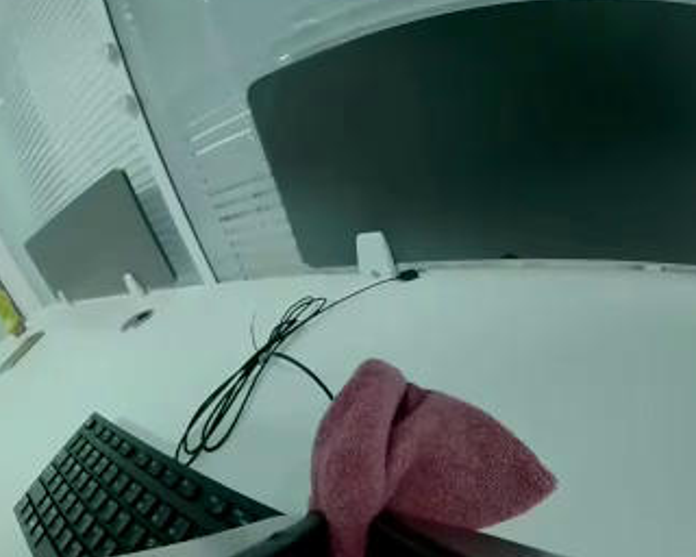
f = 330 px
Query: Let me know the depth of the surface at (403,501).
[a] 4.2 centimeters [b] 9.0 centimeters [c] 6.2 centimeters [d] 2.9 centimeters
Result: [b]
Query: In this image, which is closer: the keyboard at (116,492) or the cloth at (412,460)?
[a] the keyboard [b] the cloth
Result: [b]
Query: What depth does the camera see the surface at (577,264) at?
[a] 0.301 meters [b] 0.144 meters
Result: [a]
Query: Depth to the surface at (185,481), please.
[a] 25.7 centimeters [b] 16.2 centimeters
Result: [b]
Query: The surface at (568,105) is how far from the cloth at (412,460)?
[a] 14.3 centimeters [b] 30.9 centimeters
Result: [b]
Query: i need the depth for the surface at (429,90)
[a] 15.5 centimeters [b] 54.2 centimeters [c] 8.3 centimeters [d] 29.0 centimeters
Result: [d]
